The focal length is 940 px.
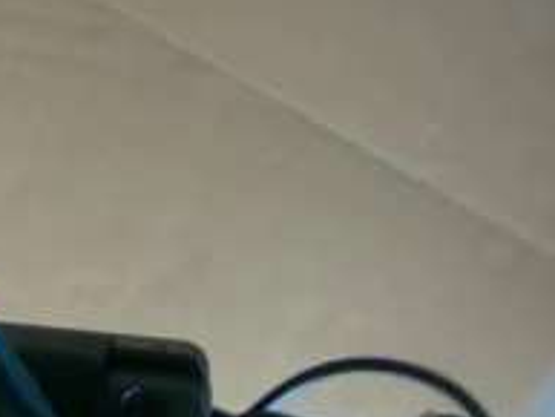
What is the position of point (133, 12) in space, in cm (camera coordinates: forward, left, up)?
(83.3, 13.2, 17.8)

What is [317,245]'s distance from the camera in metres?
0.857

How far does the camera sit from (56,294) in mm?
857

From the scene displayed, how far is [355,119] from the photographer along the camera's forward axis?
2.775 ft

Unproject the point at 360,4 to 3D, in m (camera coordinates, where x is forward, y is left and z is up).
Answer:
(0.836, -0.071, 0.182)

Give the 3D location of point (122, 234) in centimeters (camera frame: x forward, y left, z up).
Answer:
(85.3, 14.4, -2.3)

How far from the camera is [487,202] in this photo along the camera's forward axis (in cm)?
85.3

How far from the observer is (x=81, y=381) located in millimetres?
178

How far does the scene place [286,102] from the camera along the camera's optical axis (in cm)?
84.4

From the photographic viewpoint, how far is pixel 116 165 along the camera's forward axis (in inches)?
33.35

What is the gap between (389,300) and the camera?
86.1 cm

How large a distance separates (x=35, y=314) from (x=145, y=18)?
0.958ft

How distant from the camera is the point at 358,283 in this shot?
0.859 meters
